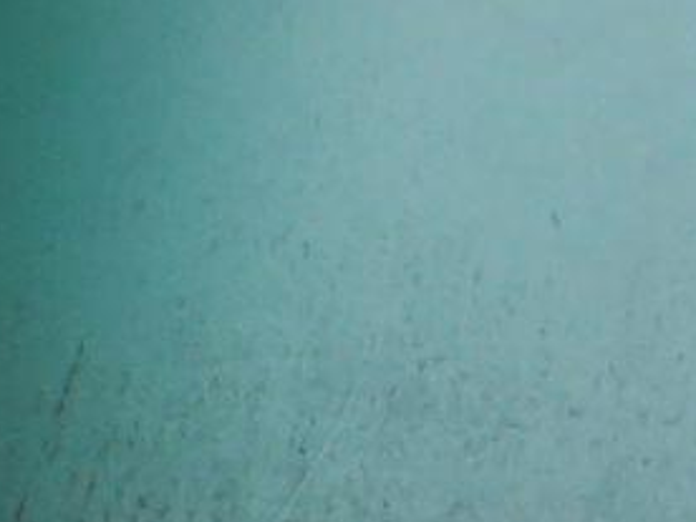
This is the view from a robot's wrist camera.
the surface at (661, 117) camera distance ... 17 inches
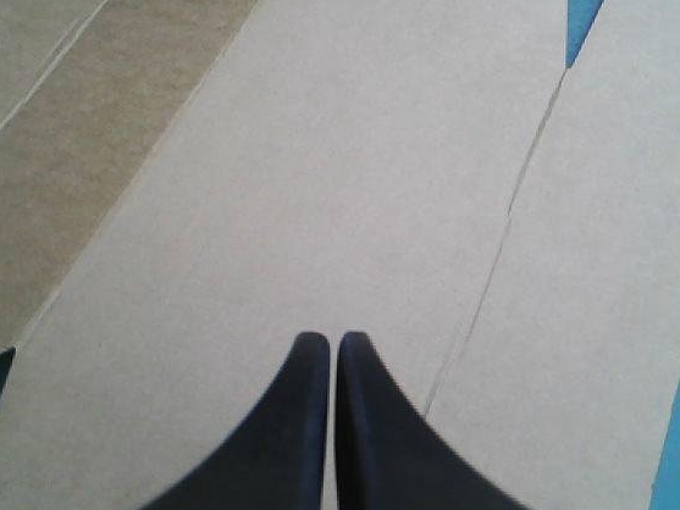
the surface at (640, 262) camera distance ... 12 inches
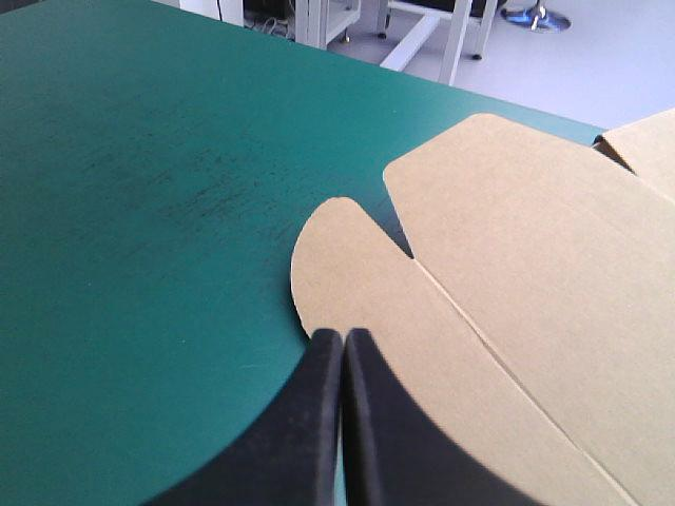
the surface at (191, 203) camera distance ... 19 inches
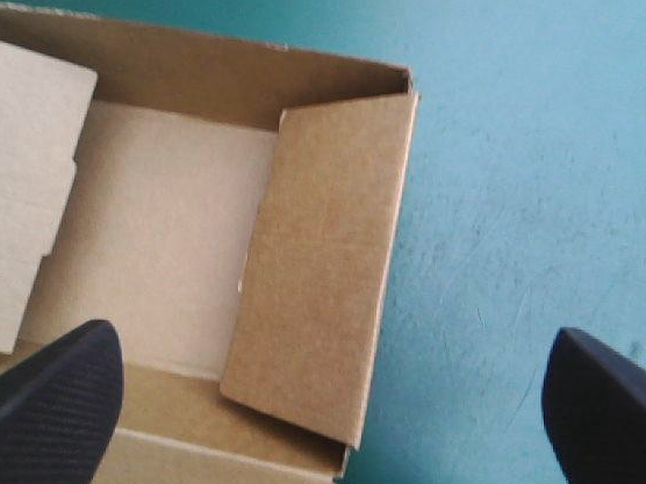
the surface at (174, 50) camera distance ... 13 inches
